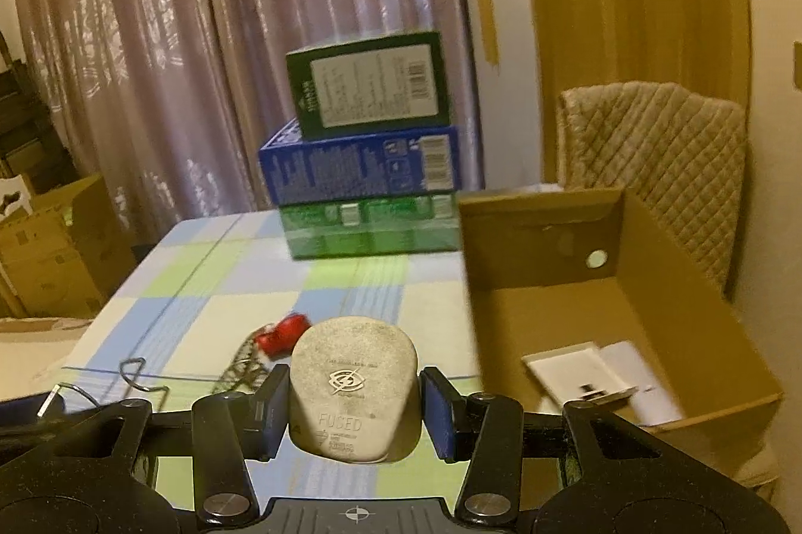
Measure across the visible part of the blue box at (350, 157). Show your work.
Actual size ≈ 27.8 cm
Endpoints: (260, 165), (458, 148)
Size in the image = √((458 - 260)² + (165 - 148)²) = 199 px
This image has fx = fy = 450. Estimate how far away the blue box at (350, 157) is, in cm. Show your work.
Depth = focal length × actual size / size in the image = 450 × 27.8 / 199 = 62.9 cm
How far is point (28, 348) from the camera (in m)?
1.109
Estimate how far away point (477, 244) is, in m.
0.520
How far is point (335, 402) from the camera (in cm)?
12.6
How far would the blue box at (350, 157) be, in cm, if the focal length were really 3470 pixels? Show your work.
Depth = focal length × actual size / size in the image = 3470 × 27.8 / 199 = 484.8 cm
